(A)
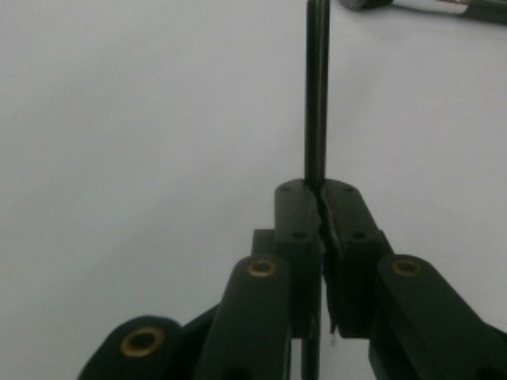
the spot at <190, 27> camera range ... 0.210m.
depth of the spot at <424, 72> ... 0.210m.
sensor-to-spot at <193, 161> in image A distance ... 0.171m.
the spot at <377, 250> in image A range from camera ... 0.074m.
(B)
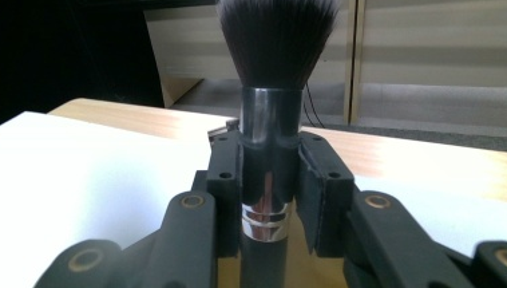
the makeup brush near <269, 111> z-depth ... 0.075m.
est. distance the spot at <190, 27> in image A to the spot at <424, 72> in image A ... 0.140m.
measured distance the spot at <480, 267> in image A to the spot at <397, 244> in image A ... 0.040m.
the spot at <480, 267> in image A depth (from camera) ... 0.158m.
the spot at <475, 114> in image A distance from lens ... 0.199m.
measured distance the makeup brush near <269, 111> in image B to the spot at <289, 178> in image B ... 0.021m.
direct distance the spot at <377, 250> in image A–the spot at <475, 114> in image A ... 0.171m.
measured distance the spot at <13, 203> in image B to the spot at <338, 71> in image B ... 1.342m.
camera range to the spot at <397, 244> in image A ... 0.160m.
